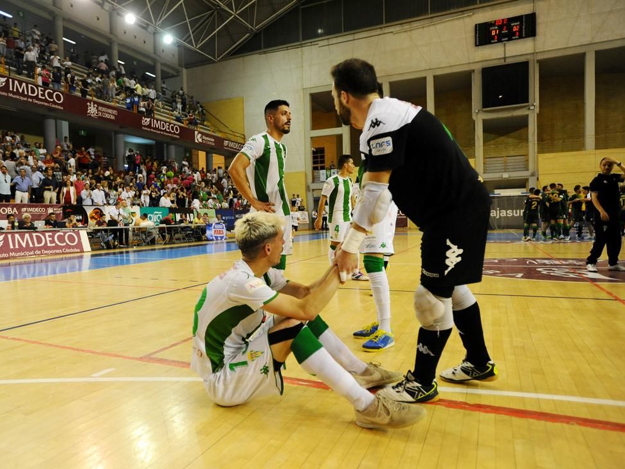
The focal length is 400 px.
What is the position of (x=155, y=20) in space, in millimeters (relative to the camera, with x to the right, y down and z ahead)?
(-9899, -13475, 25171)

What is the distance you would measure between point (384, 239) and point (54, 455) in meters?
2.65

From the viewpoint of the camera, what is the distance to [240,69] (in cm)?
2958

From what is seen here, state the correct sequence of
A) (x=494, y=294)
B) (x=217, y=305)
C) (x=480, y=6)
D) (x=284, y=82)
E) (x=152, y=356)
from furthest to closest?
(x=284, y=82), (x=480, y=6), (x=494, y=294), (x=152, y=356), (x=217, y=305)

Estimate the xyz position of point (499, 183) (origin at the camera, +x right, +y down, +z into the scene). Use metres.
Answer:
(11.63, -3.16, 25.01)

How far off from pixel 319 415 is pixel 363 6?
1147 inches

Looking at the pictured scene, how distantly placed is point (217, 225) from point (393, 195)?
57.6 ft

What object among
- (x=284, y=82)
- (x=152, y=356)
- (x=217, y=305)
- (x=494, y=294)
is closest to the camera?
(x=217, y=305)

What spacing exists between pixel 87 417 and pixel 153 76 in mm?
31911

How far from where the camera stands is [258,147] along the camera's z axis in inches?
133

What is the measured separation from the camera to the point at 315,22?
27.4 m

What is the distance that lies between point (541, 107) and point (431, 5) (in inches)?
373

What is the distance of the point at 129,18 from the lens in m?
20.4

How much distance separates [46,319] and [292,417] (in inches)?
138

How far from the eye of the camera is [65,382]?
2543 millimetres

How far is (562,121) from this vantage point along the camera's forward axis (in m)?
25.2

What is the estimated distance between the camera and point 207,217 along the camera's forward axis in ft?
63.6

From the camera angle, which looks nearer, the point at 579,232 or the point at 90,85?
the point at 579,232

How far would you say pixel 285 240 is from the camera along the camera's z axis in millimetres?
3325

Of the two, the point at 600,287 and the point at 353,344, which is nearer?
the point at 353,344

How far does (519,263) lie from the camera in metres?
7.81

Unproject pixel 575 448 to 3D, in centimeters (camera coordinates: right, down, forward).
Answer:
(110, 90, 168)
